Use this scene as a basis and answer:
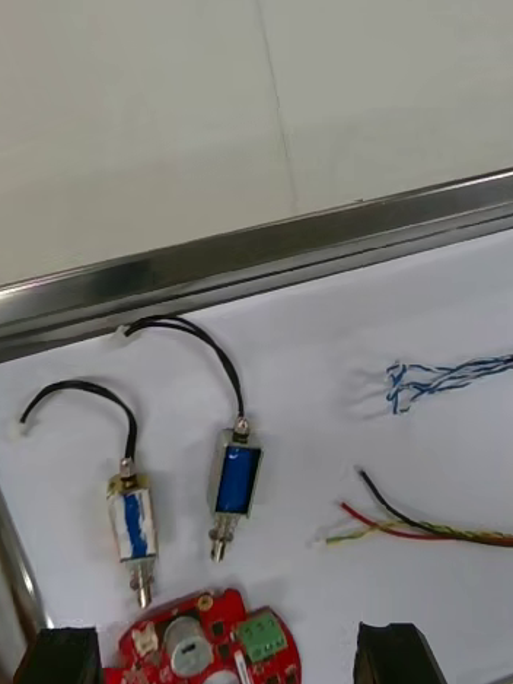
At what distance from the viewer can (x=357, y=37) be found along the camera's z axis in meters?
0.214

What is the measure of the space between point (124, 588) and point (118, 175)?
0.157 meters

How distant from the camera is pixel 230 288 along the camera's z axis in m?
0.214

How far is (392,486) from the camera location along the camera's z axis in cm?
24.3

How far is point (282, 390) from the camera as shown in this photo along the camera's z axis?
22.5 centimetres

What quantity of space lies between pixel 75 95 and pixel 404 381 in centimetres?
16.3

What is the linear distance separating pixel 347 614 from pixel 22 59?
250 millimetres

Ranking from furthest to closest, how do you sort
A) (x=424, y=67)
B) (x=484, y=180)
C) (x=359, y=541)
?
(x=359, y=541) → (x=424, y=67) → (x=484, y=180)

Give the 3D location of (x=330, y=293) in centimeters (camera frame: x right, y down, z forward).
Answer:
(2.8, -1.8, 22.4)

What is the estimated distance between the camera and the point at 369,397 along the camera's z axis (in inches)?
9.23

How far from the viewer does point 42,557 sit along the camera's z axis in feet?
0.690

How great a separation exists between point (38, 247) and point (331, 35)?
12.9 centimetres

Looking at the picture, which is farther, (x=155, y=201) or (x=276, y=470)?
(x=276, y=470)

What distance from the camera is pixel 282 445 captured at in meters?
0.228

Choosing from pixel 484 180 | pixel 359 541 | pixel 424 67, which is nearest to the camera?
pixel 484 180

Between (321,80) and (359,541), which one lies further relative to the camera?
(359,541)

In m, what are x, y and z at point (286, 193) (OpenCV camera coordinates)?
(0.011, -0.055, 0.216)

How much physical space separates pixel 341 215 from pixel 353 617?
0.174 m

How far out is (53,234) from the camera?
0.648 ft

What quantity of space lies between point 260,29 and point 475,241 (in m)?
0.115

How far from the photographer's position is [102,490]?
0.213m

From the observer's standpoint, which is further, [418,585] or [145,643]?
[418,585]

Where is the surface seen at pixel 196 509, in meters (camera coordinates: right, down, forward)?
(-0.024, 0.066, 0.223)
